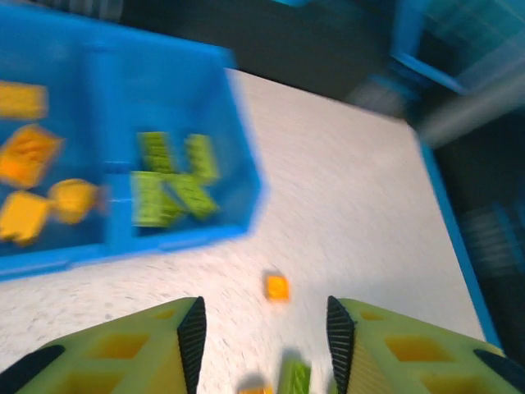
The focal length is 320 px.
<question>Which direction, left or right, aligns the end effector with the green lego at column 294, row 382?</question>
<answer>right</answer>
<question>How far in front of the tool tip does the orange lego at column 26, row 153 sit along the gripper's pointing direction, ignoring sideways offset? Give it in mm.</question>
<answer>229 mm</answer>
<question>At what distance from the camera does the green lego at column 294, row 382 appear? Give it in mm.</question>
<answer>387 mm</answer>
<question>how much do we shift the wrist sideways to center the fingers on the orange lego at column 26, row 153
Give it in mm.</question>
<answer>left 241 mm</answer>
